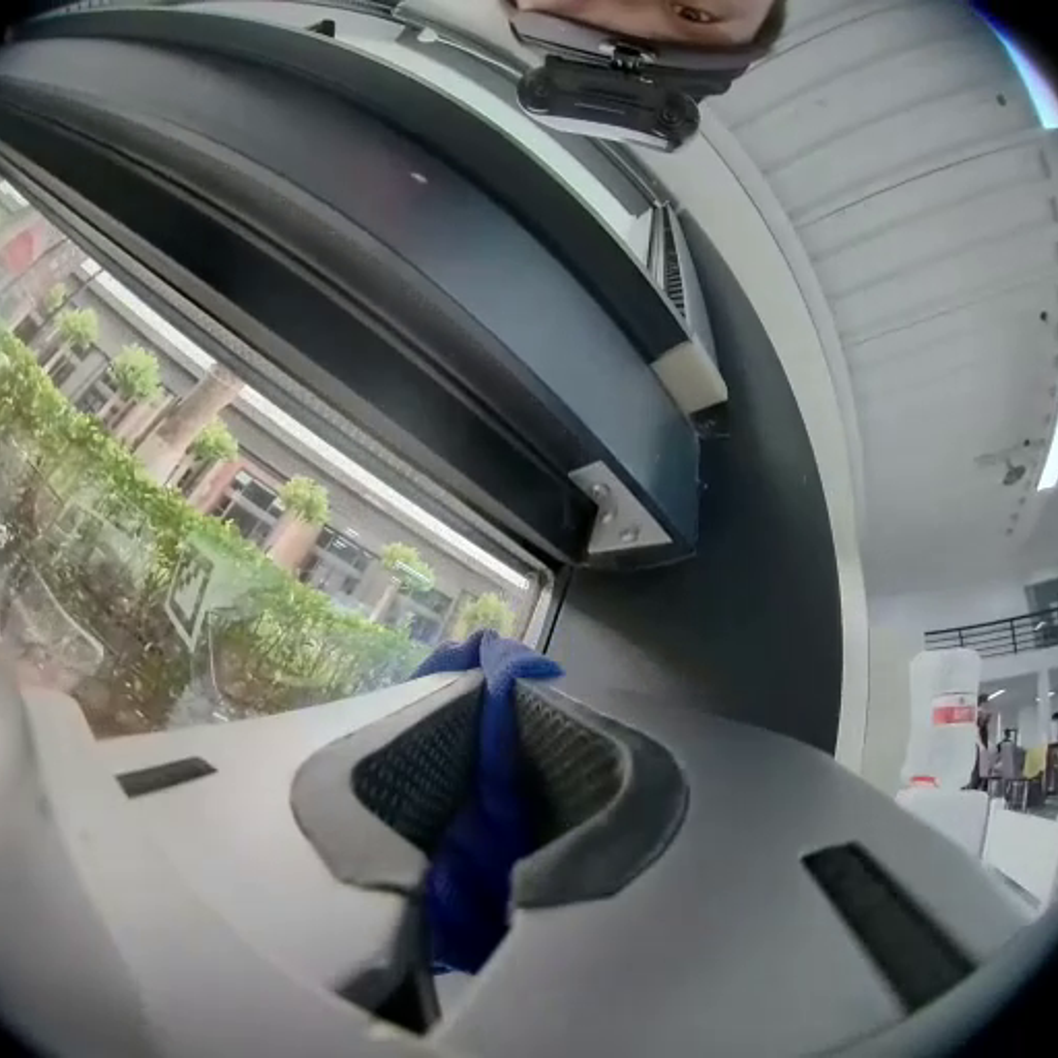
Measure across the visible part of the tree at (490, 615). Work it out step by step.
Real span ≈ 2.8 cm
Opposite edges: (460, 618), (511, 613)
Span in the image = √((511 − 460)² + (618 − 613)²) = 51 px
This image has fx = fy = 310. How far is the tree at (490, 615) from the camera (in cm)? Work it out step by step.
Distance = focal length × real span ÷ span in the image = 310 × 2.8 ÷ 51 = 17.0 cm
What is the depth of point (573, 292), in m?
0.099
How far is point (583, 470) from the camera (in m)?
0.139
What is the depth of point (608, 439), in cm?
9.0
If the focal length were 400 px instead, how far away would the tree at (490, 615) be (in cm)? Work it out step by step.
Distance = focal length × real span ÷ span in the image = 400 × 2.8 ÷ 51 = 22.0 cm
